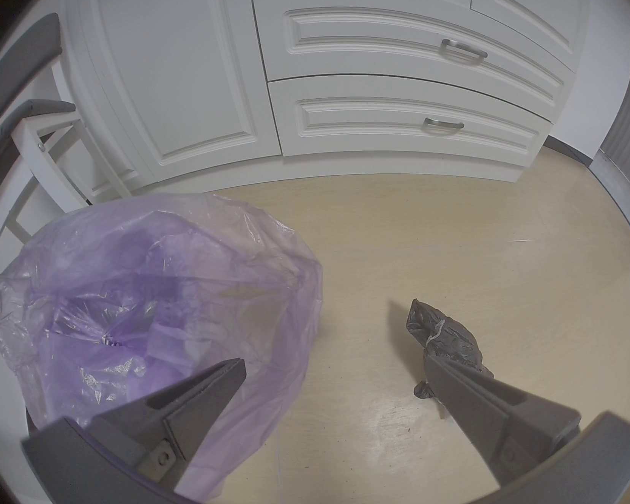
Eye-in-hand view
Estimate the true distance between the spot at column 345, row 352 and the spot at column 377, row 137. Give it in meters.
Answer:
0.47 meters
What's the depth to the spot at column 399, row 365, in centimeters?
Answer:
26 centimeters
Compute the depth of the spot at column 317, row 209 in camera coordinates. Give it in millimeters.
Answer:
470 millimeters
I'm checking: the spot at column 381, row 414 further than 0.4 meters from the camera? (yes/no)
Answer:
no
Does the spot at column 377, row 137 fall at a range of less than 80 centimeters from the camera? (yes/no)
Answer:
yes
